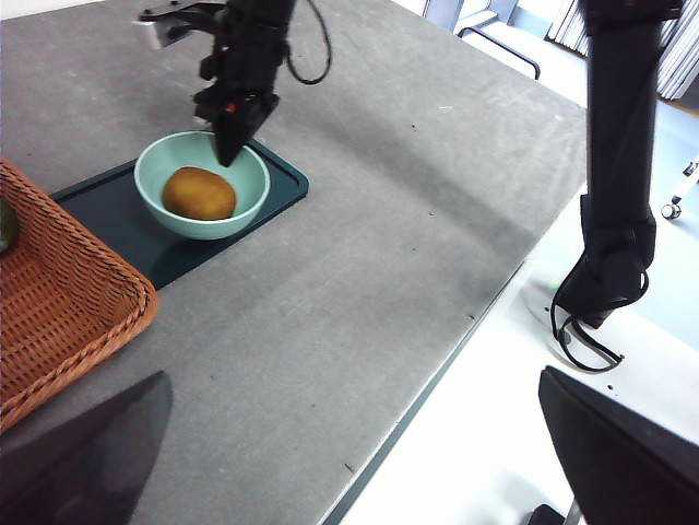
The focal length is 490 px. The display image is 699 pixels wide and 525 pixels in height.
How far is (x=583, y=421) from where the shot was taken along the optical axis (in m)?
0.100

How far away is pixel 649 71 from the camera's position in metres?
0.408

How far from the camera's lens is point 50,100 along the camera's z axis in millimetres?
628

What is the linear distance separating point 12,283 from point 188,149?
8.49 inches

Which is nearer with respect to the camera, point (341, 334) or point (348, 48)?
point (341, 334)

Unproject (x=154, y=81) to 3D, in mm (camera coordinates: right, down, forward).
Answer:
(-287, -256, 704)

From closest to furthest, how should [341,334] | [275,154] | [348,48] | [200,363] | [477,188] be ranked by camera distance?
[200,363] < [341,334] < [275,154] < [477,188] < [348,48]

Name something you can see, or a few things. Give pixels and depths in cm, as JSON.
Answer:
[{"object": "fuzzy golden-brown kiwifruit", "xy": [199, 194], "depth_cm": 50.9}]

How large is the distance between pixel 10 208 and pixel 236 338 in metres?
0.230

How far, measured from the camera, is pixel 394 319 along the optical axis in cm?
52.2

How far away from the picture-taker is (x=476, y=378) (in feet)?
1.630

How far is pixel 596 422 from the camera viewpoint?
96 millimetres

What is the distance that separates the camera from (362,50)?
0.905 m

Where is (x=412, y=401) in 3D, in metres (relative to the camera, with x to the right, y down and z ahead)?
(0.051, 0.130, 0.464)

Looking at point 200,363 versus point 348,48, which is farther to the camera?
point 348,48

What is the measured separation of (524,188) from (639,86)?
0.322 meters

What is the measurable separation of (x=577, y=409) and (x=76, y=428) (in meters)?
0.098

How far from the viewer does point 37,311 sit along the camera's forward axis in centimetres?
42.9
